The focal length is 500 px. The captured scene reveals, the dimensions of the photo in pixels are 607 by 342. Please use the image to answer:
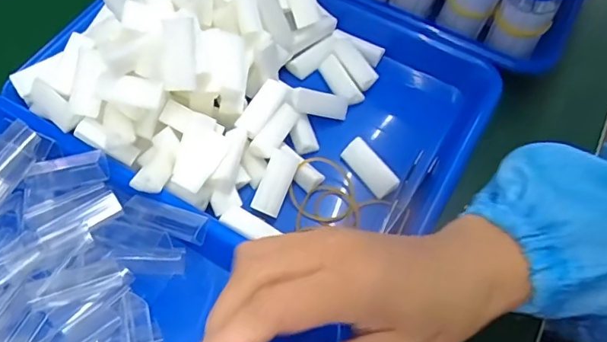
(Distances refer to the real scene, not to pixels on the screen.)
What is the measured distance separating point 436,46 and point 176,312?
0.296 metres

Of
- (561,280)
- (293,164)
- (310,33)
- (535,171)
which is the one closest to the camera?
(561,280)

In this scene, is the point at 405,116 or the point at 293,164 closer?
the point at 293,164

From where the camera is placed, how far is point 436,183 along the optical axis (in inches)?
15.15

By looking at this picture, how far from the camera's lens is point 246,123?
0.358m

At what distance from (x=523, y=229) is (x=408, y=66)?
8.43 inches

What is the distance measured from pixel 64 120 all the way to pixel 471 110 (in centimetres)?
31.4

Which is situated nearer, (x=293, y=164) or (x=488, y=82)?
(x=293, y=164)

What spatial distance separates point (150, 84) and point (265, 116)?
0.088 meters

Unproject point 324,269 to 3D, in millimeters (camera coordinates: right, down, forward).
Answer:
(8, 43, 219)

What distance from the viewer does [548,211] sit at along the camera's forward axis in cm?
25.9

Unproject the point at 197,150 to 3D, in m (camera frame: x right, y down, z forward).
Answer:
(-0.076, -0.014, 0.344)

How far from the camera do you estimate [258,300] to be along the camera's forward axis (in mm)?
212

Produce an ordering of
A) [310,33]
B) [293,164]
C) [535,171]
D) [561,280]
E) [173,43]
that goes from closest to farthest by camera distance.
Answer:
[561,280] → [535,171] → [173,43] → [293,164] → [310,33]

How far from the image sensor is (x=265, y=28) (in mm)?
389

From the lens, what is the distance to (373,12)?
0.442 metres

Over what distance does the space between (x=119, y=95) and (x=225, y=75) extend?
72 millimetres

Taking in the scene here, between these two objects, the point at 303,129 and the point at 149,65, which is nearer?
the point at 149,65

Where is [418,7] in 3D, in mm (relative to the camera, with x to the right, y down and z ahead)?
(101, -147, 478)

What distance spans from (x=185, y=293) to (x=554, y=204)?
218 mm

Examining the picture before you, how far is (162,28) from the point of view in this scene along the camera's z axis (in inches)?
12.28

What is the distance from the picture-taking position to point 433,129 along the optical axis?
1.343ft

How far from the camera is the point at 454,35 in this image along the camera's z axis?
1.424 feet
